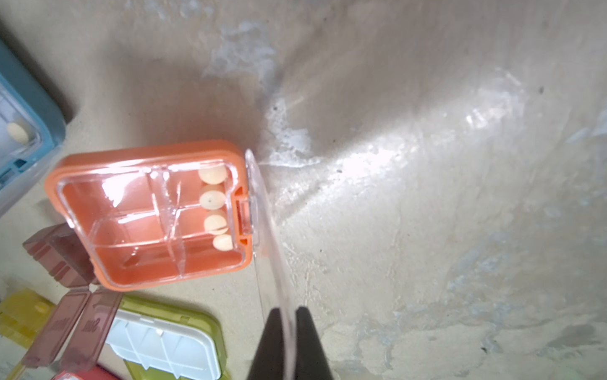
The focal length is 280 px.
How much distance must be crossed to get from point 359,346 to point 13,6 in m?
0.25

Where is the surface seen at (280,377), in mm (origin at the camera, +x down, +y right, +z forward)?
(41, -6, 70)

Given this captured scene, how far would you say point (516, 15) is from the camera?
8.6cm

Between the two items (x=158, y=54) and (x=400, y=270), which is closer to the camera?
(x=158, y=54)

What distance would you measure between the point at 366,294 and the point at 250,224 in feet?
0.27

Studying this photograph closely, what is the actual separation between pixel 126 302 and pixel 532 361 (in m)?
0.27

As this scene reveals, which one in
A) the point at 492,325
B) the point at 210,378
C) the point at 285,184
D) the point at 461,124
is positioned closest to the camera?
the point at 461,124

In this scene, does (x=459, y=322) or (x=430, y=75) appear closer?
(x=430, y=75)

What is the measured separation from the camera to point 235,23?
9.9 cm

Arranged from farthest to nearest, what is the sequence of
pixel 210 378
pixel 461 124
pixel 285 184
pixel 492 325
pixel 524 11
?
pixel 210 378 > pixel 492 325 > pixel 285 184 > pixel 461 124 > pixel 524 11

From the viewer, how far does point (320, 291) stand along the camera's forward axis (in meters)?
0.17

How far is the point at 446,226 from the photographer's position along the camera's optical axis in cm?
13.3

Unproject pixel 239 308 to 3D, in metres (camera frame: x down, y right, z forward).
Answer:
(0.075, -0.045, 0.200)

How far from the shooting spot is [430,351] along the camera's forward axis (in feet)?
0.61

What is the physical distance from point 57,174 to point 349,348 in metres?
0.19

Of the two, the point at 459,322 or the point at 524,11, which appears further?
the point at 459,322

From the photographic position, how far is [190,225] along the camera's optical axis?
12.1 centimetres

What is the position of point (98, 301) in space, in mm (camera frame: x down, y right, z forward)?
(61, -122, 167)

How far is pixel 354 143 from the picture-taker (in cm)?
11.7

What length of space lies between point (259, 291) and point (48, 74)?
156 millimetres

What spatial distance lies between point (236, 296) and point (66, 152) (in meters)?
0.13

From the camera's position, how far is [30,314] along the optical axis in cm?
24.1

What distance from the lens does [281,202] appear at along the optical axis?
5.47 inches
